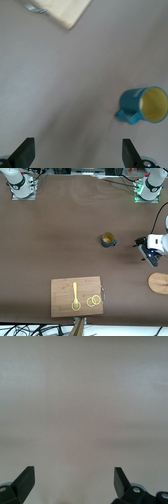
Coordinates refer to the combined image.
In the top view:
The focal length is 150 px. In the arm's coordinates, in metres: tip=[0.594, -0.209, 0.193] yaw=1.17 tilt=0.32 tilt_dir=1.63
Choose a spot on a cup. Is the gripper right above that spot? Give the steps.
Cup: at (145, 105)
Where the gripper would land: (60, 115)
Error right in the picture ≈ 0.229 m
Error up in the picture ≈ 0.015 m
Picture right, in the arm's axes = (cos(yaw), sin(yaw)) = (cos(1.17), sin(1.17)) = (0.390, 0.921)
Picture up, in the arm's axes = (-sin(yaw), cos(yaw)) = (-0.921, 0.390)
Move = error right × picture right + error up × picture up = 0.229 × (0.390, 0.921) + 0.015 × (-0.921, 0.390) = (0.075, 0.217) m
Goal = tip + move = (0.594, -0.209) + (0.075, 0.217) = (0.669, 0.008) m
Length of the move = √(0.075² + 0.217²) = 0.230 m
Lined up (within 0.02 m)? 0.230 ≥ 0.02, so no
